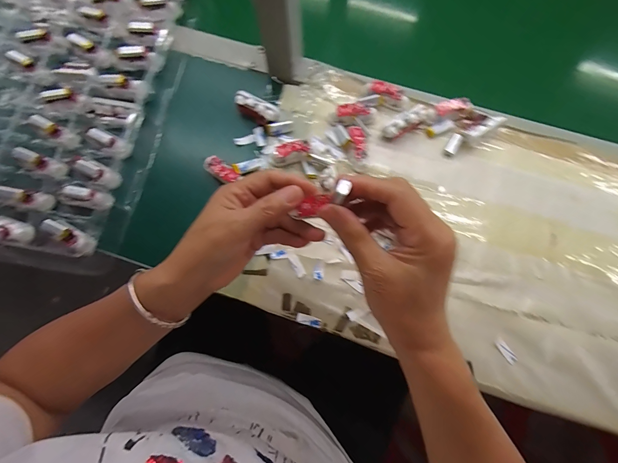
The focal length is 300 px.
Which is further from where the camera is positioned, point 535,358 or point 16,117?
point 16,117

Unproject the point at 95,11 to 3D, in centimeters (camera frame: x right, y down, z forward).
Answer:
(-29.8, -30.8, 42.3)

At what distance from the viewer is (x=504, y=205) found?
1.247 feet

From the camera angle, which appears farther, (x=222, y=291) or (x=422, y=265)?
(x=222, y=291)

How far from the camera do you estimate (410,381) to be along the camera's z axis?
0.790 ft

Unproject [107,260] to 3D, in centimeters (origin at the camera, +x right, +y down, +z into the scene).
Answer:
(-23.5, 3.4, 35.2)

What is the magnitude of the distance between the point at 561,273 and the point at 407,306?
10.62 inches

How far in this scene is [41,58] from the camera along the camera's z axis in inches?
16.06

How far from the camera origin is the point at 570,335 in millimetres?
337

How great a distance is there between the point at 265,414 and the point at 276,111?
1.237 feet

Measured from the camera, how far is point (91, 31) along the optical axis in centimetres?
43.0

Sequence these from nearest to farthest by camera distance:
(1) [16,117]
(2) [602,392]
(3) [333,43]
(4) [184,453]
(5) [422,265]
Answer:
1. (5) [422,265]
2. (4) [184,453]
3. (2) [602,392]
4. (1) [16,117]
5. (3) [333,43]

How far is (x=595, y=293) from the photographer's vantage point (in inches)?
13.52

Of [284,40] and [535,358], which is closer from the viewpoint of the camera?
[535,358]

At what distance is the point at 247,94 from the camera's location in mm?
398

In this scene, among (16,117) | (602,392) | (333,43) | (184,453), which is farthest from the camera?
(333,43)

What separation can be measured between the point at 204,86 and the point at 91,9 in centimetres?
18.8

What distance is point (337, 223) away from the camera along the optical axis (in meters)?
0.212

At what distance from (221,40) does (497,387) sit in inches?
21.88

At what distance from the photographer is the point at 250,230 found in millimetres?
243

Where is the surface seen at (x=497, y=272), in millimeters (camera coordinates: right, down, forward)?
(222, 49, 356)

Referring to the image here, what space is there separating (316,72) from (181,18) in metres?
0.220

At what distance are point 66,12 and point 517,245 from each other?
67.8 centimetres
